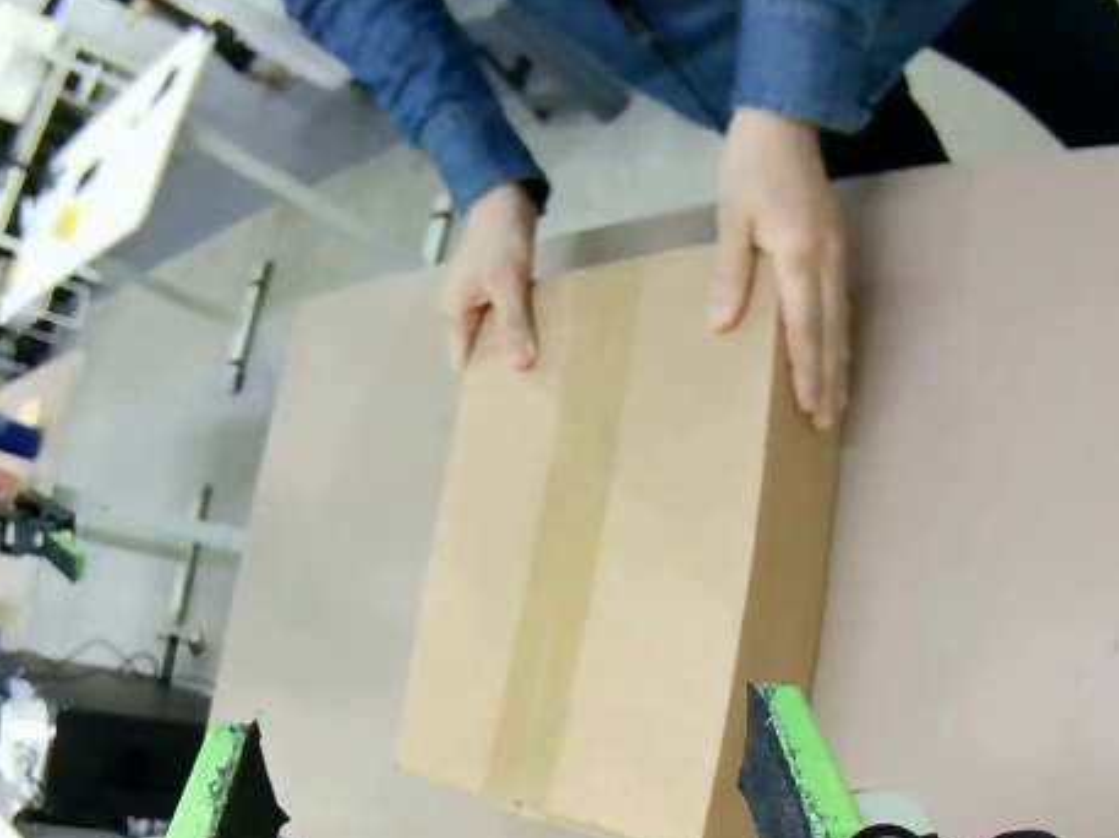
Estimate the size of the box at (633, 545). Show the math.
Actual span: about 34.7 cm
Edge pixels: (583, 829), (687, 250)
Span in pixels = sqrt((687 - 583)^2 + (829 - 250)^2) = 588 px
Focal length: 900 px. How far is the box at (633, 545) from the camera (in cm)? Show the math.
Depth = focal length * actual span / span in pixels = 900 * 34.7 / 588 = 53.1 cm
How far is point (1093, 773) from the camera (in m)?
0.37
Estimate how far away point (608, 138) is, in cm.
204.1
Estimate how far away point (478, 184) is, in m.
0.61
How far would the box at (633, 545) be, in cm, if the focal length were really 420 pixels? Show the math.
Depth = focal length * actual span / span in pixels = 420 * 34.7 / 588 = 24.8 cm
